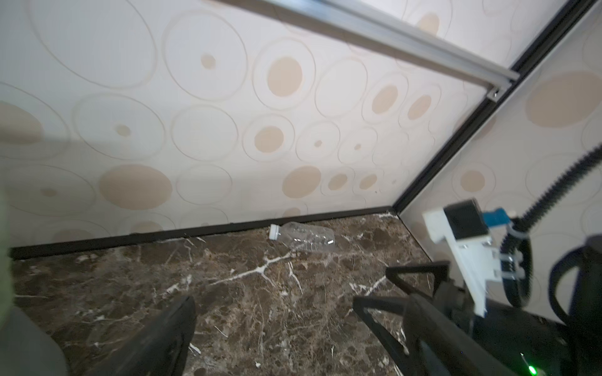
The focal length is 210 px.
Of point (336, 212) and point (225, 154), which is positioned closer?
point (225, 154)

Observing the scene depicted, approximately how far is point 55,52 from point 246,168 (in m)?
0.279

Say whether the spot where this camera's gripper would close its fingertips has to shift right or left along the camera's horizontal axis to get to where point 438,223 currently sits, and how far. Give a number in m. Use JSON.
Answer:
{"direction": "right", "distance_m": 0.137}

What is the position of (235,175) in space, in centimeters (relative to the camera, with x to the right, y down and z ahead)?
(-13.2, -2.4, 44.1)

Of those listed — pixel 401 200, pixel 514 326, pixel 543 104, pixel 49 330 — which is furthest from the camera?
pixel 401 200

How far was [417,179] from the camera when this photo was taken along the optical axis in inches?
27.63

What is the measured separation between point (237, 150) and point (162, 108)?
5.16 inches

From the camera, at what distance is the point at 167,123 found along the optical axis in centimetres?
32.1

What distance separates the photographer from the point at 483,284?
188 millimetres

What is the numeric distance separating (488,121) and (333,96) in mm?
460

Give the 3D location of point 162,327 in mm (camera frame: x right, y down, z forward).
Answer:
(-47, 45, 73)

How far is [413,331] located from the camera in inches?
3.46

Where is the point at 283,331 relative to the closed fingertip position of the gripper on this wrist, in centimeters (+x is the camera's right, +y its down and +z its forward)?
(-2.7, 19.3, 28.7)

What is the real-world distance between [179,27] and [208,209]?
12.68 inches

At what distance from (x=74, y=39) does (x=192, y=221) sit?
1.090 ft

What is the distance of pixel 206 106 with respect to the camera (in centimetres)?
32.3

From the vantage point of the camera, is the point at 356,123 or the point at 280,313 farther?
the point at 356,123

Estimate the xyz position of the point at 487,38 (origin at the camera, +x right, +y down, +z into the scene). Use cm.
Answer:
(36.9, -27.3, 41.0)

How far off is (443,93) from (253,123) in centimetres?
43.3

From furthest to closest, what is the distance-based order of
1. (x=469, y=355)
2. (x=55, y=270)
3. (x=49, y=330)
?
(x=55, y=270), (x=49, y=330), (x=469, y=355)

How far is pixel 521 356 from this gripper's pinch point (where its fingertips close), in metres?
0.198

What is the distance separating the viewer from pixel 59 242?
38.3 centimetres

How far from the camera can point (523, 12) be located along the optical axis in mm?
396

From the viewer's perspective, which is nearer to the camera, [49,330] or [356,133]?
[49,330]

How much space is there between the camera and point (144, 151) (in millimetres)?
338

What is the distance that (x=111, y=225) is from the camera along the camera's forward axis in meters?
0.404

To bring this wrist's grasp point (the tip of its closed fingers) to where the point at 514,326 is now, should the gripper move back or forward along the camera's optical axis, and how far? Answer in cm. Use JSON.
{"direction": "forward", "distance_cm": 7.6}
